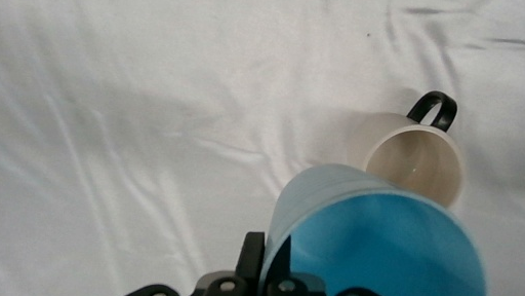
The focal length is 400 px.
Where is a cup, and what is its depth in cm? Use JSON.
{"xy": [410, 153], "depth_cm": 42.4}
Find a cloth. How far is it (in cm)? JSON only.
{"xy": [183, 34], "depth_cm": 39.8}
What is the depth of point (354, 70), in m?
0.41
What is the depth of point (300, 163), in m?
0.43
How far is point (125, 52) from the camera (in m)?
0.40
